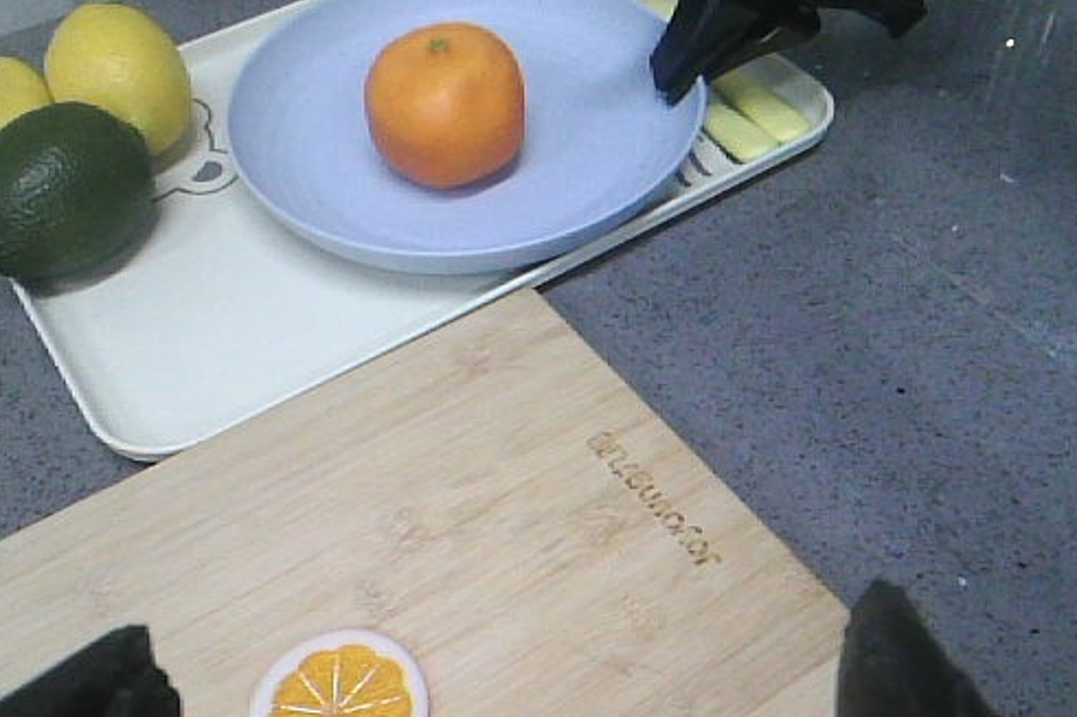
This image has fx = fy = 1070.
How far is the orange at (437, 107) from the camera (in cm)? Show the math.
Actual size ≈ 7.2 cm
Edge pixels: (368, 124), (524, 86)
Apparent size = √((524 - 368)² + (124 - 86)²) = 161 px
Distance = focal length · actual size / apparent size = 1070 · 7.2 / 161 = 47.9 cm
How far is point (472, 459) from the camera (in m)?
0.398
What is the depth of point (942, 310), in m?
0.454
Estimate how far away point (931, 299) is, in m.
0.457
